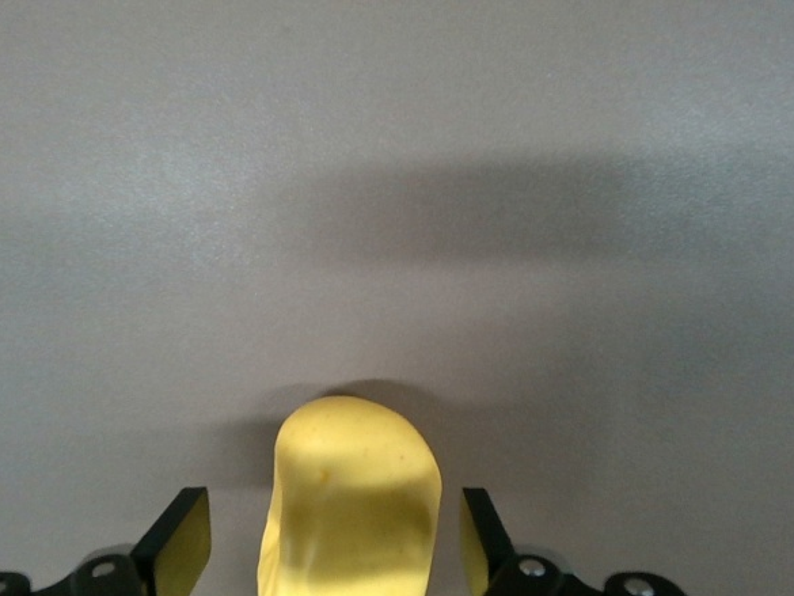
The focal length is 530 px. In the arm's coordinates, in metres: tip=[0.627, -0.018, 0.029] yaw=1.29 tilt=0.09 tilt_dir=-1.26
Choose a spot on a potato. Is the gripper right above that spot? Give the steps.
Potato: at (349, 530)
Spot straight below the gripper: (334, 530)
Error right in the picture ≈ 0.006 m
Error up in the picture ≈ 0.005 m
Picture right, in the arm's axes = (cos(yaw), sin(yaw)) = (cos(1.29), sin(1.29)) = (0.277, 0.961)
Picture up, in the arm's axes = (-sin(yaw), cos(yaw)) = (-0.961, 0.277)
Move = error right * picture right + error up * picture up = 0.006 * (0.277, 0.961) + 0.005 * (-0.961, 0.277) = (-0.003, 0.007) m
Goal = tip + move = (0.627, -0.018) + (-0.003, 0.007) = (0.624, -0.011) m
Distance to move = sqrt((-0.003)^2 + 0.007^2) = 0.008 m
Lined up (within 0.02 m)? 0.008 < 0.02, so yes
